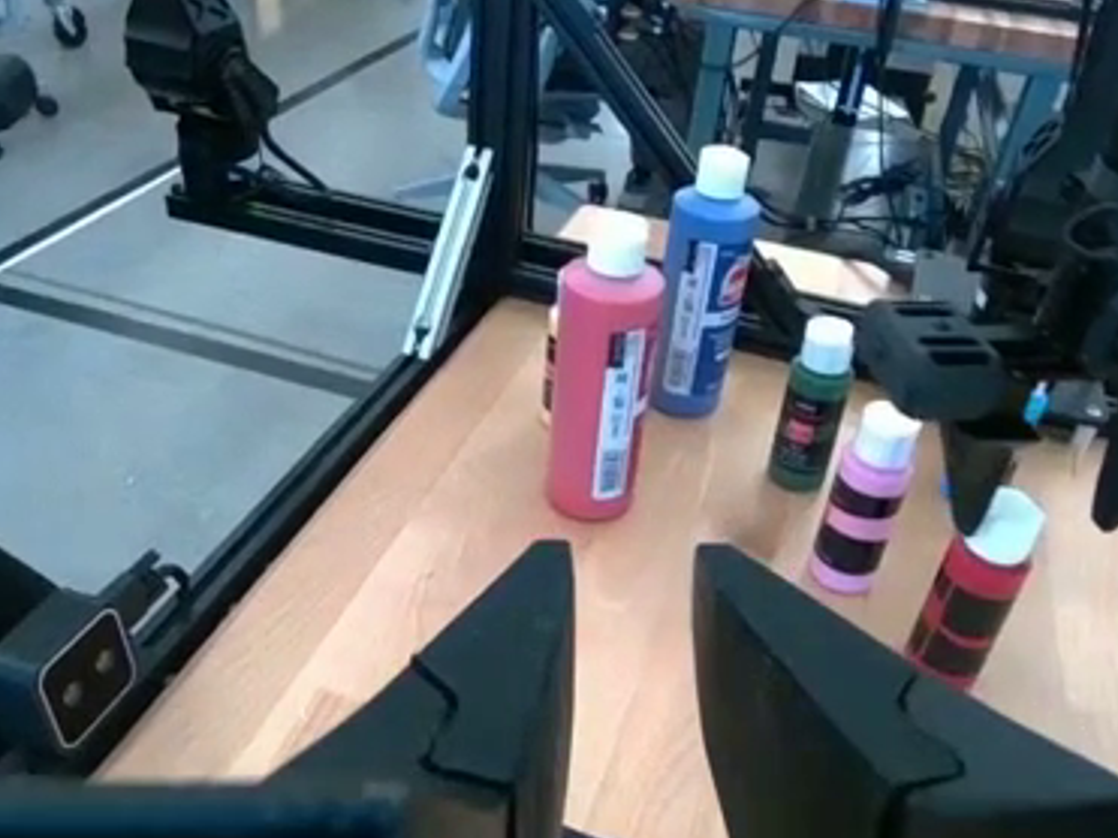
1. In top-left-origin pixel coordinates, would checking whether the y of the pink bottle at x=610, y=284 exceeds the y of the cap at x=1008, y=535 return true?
no
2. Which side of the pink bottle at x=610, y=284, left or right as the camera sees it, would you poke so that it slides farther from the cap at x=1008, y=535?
right
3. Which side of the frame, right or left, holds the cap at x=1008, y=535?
right
